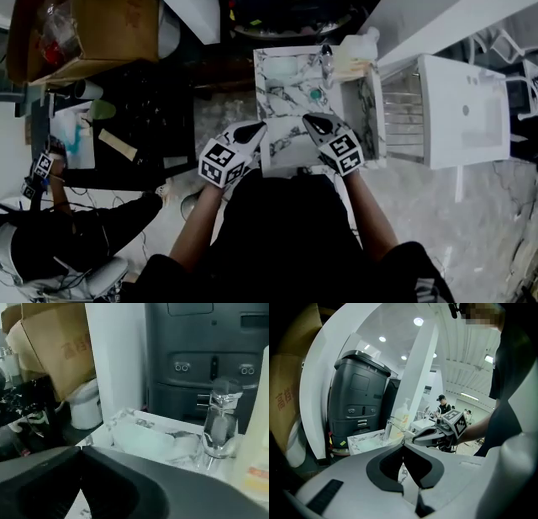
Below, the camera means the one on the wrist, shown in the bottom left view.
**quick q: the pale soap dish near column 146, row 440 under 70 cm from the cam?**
Yes.

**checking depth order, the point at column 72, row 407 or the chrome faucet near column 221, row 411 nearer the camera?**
The chrome faucet near column 221, row 411.

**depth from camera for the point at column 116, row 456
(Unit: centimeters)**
Around 10.2 cm.

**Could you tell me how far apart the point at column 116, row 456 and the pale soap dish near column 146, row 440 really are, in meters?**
Around 0.276 m.

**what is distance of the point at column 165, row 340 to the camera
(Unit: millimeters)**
Around 560 mm.

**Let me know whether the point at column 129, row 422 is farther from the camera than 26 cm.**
Yes.

